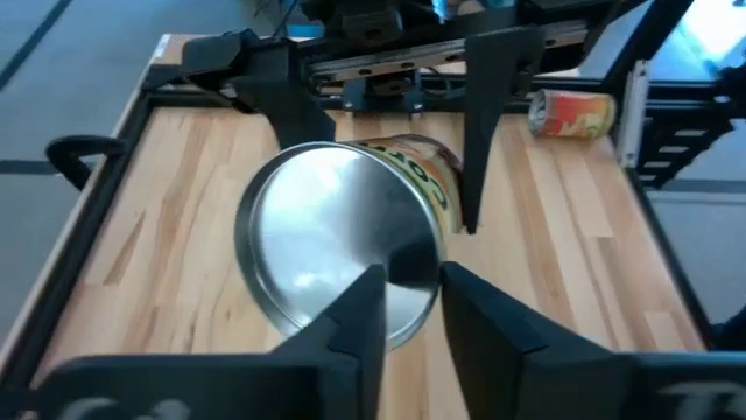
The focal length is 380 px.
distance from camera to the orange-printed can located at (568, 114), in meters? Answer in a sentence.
The orange-printed can located at (568, 114) lies at roughly 0.553 meters from the camera.
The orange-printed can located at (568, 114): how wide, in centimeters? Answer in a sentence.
The orange-printed can located at (568, 114) is approximately 6.4 centimeters in width.
